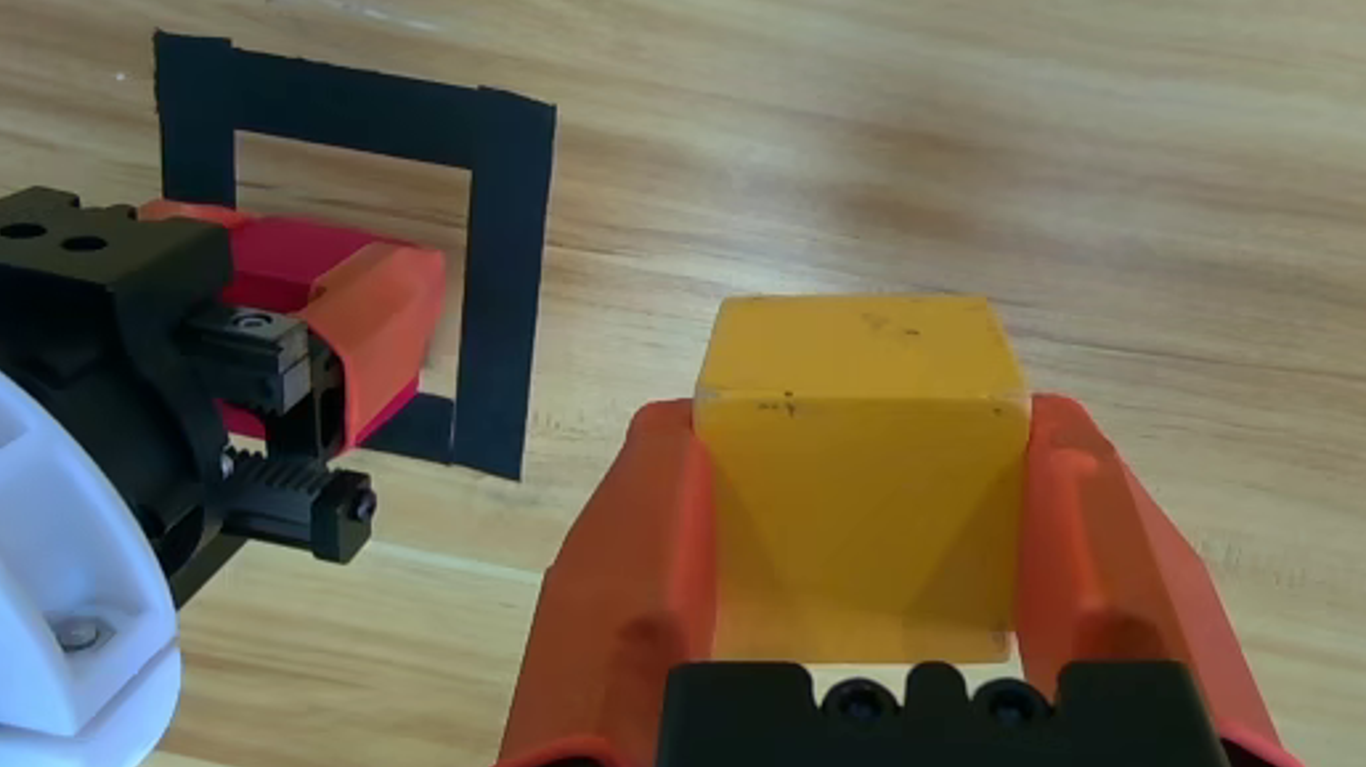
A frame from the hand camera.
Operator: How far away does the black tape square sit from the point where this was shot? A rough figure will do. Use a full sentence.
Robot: From where the picture was taken, the black tape square is about 26 cm away.
